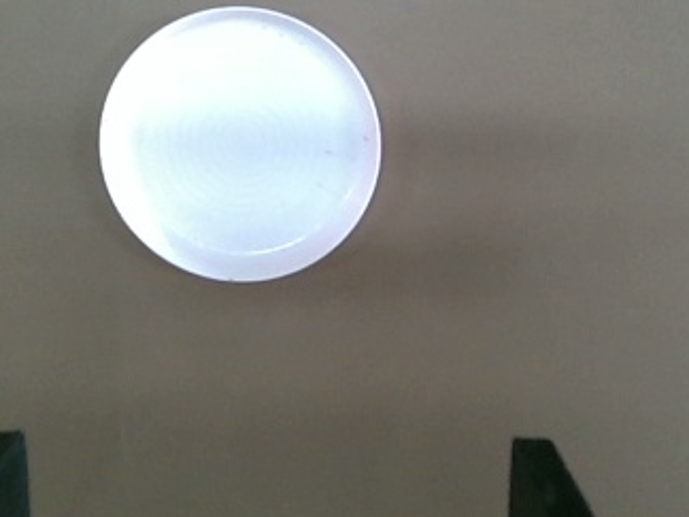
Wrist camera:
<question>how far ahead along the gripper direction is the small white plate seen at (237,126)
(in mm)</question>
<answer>~399 millimeters</answer>
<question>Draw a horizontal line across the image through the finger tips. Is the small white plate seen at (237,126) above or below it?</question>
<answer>above</answer>
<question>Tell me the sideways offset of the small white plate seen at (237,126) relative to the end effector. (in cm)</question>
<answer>4.8 centimeters to the left</answer>
